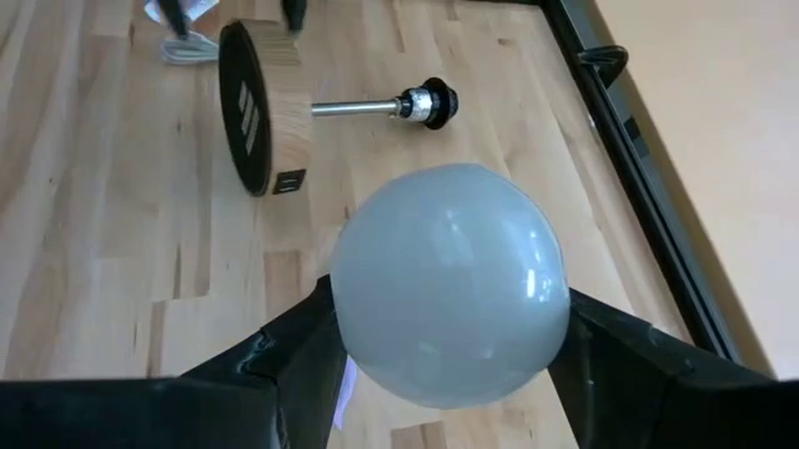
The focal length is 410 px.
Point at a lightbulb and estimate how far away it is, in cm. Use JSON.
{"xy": [451, 288], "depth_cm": 8.2}
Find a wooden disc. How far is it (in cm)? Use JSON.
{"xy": [262, 79], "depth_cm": 27.0}
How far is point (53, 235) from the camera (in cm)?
32.5
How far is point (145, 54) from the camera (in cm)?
42.0
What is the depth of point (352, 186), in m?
0.401
